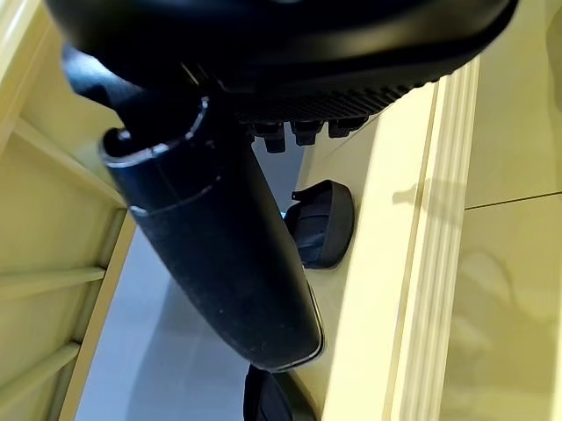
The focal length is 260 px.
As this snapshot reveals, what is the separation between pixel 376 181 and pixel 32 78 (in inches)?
13.81

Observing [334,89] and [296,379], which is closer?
[334,89]

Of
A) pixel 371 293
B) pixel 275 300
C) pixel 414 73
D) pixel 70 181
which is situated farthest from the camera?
pixel 70 181

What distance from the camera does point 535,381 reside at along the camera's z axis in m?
0.410

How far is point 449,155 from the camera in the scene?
0.268 meters

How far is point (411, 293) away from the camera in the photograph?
23.6 centimetres

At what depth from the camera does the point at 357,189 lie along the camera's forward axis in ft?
1.262

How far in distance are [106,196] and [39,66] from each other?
0.277 meters

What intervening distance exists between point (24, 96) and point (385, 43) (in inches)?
10.47

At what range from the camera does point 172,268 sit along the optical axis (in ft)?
0.207

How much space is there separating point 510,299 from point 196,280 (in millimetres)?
616

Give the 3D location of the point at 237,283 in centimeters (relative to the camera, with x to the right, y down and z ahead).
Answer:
(-1.0, 1.6, 6.5)

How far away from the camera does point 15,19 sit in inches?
7.32

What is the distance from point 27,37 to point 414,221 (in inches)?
13.94

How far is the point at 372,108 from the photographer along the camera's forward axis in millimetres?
65

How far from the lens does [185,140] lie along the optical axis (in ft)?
0.155

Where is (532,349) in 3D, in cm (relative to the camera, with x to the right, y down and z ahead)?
(40.8, 21.1, 42.2)

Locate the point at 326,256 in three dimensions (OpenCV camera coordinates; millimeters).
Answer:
(62, 50, 358)

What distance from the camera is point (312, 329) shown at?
0.086 m

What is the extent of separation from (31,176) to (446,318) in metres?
0.414

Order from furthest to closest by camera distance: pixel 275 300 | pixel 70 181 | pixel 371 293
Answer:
pixel 70 181
pixel 371 293
pixel 275 300

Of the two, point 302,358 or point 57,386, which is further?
point 57,386

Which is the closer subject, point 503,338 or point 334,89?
point 334,89
